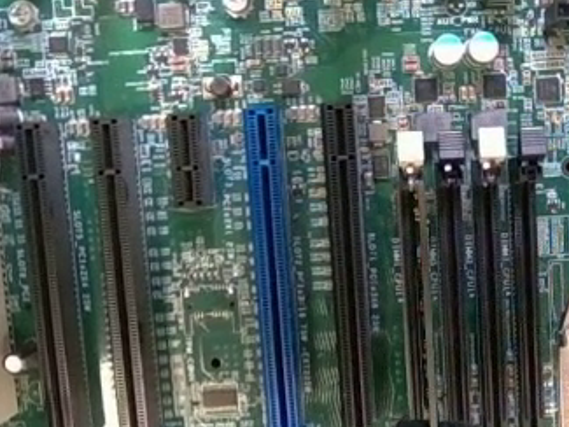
<question>In this picture, how far from the camera is pixel 475,9? A rough figure will do.</question>
<answer>0.19 m</answer>
<question>How far does the camera sit from the motherboard @ 224,331? A rough figure will do.</question>
<answer>0.20 m</answer>
<question>How far off is the motherboard @ 224,331 from pixel 415,76? A rough figure will do.</question>
<answer>0.09 m</answer>
<question>How distant is pixel 202,14 from the ram @ 431,347? A rough figure will do.</question>
<answer>0.11 m</answer>
<question>What distance is pixel 366,405 from the camera at? A rough figure will do.</question>
<answer>0.19 m</answer>
<question>Is it more than 0.099 m from the camera to pixel 415,76?</question>
<answer>yes</answer>
